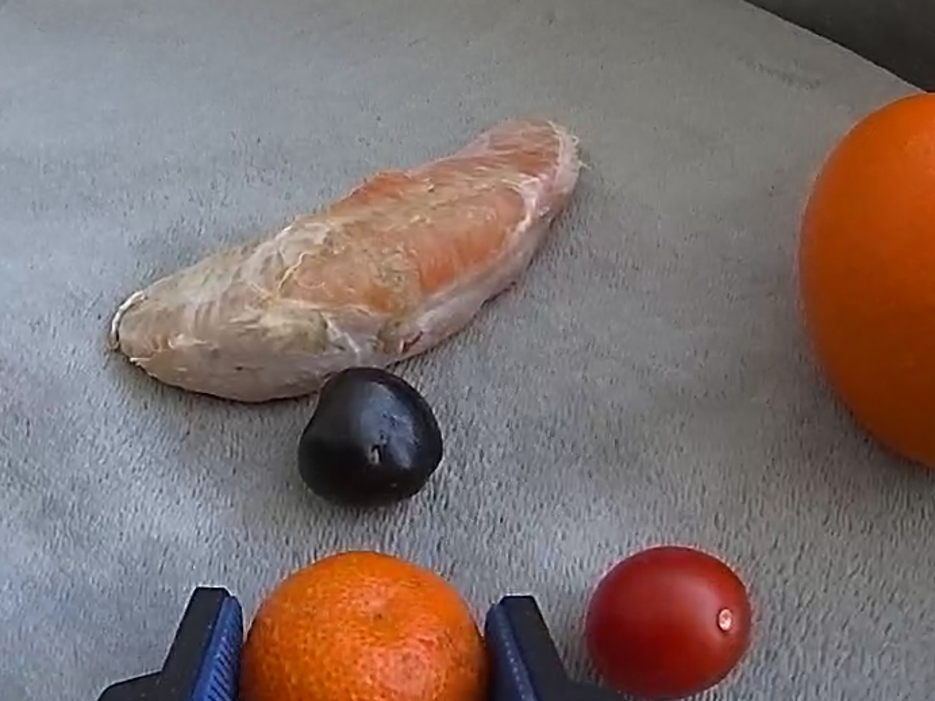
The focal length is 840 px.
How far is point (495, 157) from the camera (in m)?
0.17
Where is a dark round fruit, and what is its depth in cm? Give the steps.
Location: (374, 446)
Opposite edges: (347, 503), (400, 379)
Size in the image = sqrt((400 - 347)^2 + (503 - 379)^2) = 135 px
True size: about 2.3 cm
Distance = focal length * true size / size in the image = 840 * 2.3 / 135 = 14.3 cm
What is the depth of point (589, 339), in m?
0.16
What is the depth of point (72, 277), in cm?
18.2
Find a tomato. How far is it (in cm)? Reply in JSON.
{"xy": [668, 623], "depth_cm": 11.0}
